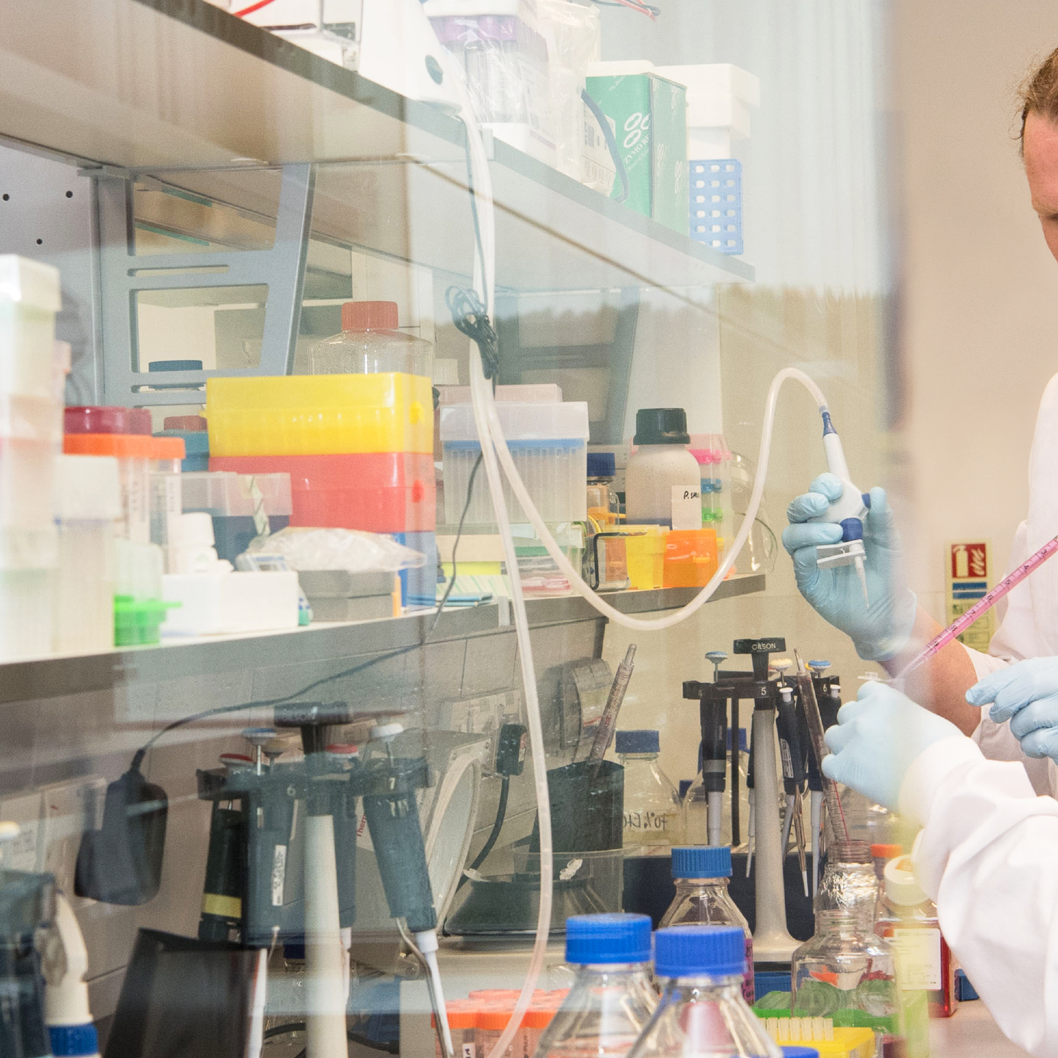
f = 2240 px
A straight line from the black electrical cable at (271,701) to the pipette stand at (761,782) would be 71 centimetres long.
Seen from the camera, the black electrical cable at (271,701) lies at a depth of 125 centimetres.
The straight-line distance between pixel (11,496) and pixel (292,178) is 53 centimetres.
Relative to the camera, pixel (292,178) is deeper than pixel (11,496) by 48 centimetres.
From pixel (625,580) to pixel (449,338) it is 30 centimetres.
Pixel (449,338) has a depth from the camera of 145 centimetres.
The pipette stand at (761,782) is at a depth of 187 centimetres.
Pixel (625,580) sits 167 centimetres from the camera.
